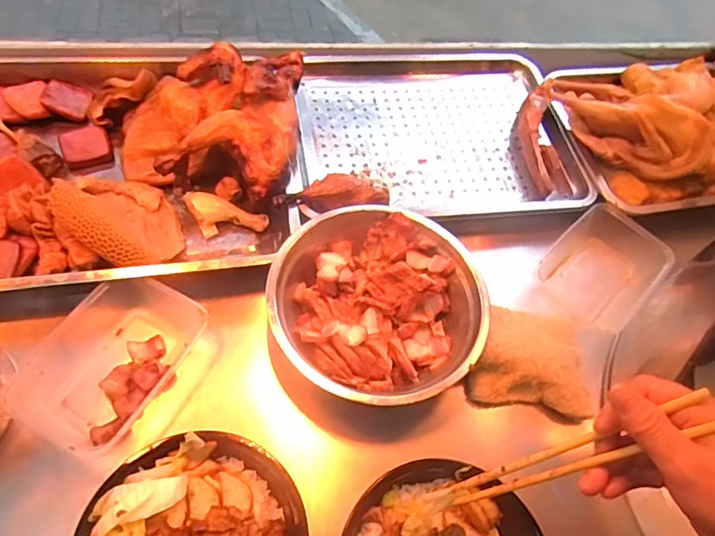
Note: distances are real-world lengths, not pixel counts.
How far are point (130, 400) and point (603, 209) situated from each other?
588 mm

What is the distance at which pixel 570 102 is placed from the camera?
692 mm

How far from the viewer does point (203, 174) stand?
2.073 feet

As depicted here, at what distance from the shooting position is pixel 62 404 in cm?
49.1

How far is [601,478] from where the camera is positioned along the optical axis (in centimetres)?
31.5

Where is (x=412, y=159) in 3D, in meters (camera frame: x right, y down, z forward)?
(0.073, -0.145, 0.693)

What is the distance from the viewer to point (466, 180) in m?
0.68

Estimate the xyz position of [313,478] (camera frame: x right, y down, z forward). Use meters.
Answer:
(-0.047, 0.226, 0.557)

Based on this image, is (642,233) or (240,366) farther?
(642,233)

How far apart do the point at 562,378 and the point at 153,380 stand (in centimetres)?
40.5

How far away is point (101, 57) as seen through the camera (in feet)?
2.22

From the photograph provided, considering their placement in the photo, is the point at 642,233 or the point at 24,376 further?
the point at 642,233

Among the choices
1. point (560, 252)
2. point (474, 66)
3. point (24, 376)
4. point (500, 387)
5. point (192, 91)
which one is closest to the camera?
point (24, 376)

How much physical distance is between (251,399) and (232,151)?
0.28m

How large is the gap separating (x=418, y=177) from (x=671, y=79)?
407 millimetres

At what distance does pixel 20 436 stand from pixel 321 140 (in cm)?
46.0

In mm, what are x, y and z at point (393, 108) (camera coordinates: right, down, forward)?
(51, -225, 732)

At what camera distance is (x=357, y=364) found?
518 mm

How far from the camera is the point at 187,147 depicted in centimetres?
57.5

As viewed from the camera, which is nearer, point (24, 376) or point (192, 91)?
point (24, 376)

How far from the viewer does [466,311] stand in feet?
1.82

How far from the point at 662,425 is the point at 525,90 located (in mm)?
614

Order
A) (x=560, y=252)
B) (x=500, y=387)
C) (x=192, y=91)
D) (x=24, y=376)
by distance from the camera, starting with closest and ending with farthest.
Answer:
(x=24, y=376) < (x=500, y=387) < (x=192, y=91) < (x=560, y=252)
